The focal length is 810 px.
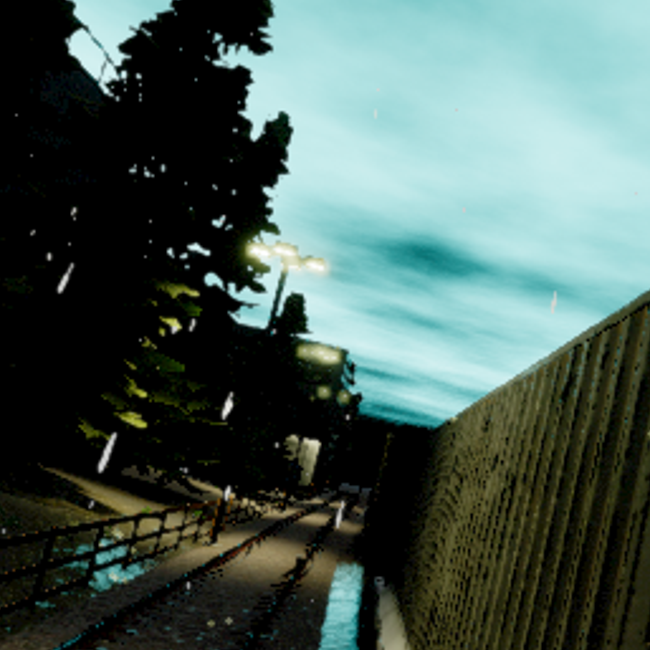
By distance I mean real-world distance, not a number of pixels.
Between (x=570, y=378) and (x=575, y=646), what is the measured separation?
138 centimetres

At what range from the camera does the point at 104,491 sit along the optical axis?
98.5 feet

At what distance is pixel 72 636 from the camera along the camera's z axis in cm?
1264

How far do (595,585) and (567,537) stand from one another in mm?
518

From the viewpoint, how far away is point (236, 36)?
88.2ft

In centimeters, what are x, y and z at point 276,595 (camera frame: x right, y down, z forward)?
(-99, 645, 1929)

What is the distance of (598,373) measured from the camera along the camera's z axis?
3.12 meters

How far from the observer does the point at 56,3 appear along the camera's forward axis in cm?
1755

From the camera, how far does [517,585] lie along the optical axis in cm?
372

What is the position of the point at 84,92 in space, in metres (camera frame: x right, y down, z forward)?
(-7.10, -7.16, 28.89)

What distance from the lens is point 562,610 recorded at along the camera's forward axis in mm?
2869

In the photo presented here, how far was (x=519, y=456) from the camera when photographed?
14.5 feet

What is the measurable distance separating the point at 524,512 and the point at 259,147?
34148mm

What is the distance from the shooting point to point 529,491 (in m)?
3.87

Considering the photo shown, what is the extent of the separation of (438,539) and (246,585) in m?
13.5

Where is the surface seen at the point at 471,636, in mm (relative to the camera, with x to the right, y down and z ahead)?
(863, 1823, 4506)
